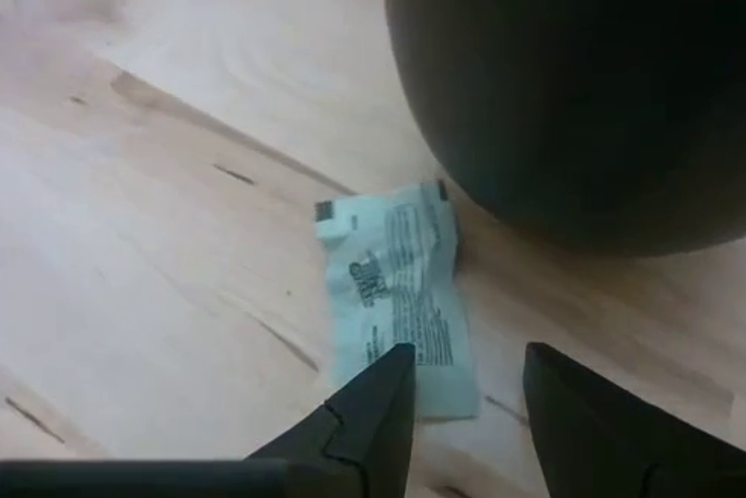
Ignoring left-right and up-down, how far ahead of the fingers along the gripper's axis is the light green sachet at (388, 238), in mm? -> 32 mm
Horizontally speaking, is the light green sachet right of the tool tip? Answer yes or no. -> No
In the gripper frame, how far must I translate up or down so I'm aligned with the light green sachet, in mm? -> Up 19 mm
